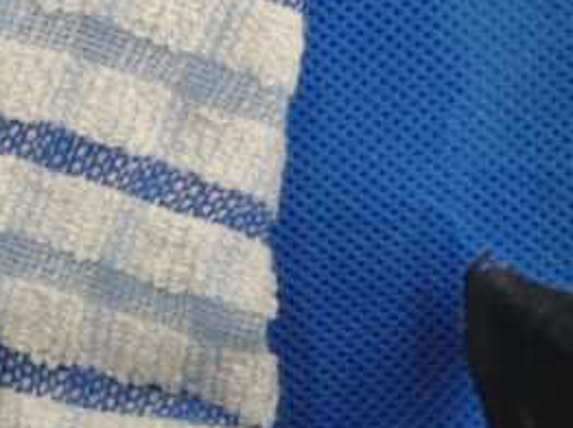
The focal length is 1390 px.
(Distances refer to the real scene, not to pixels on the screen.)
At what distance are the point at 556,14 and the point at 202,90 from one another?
47 millimetres

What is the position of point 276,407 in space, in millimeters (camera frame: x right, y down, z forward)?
(-1, 25, 177)

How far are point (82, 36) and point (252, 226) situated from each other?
31 mm

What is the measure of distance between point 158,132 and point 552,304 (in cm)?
5.4

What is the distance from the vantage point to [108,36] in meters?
0.169

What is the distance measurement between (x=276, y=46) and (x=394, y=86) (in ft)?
0.054

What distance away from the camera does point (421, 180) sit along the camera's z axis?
7.03 inches

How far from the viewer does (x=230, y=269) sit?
17.2 cm

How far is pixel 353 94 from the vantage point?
0.583 ft

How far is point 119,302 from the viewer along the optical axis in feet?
0.561

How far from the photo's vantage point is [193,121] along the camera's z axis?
6.73 inches

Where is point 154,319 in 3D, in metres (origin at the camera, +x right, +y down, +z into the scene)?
(-0.016, 0.013, 0.172)

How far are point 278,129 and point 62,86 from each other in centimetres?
2.7

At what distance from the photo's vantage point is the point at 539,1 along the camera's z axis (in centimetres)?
18.0

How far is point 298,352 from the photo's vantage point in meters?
0.177

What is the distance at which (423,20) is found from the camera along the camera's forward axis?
0.178 meters

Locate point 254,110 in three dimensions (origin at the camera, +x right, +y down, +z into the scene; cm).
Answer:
(-0.4, -1.3, 17.3)
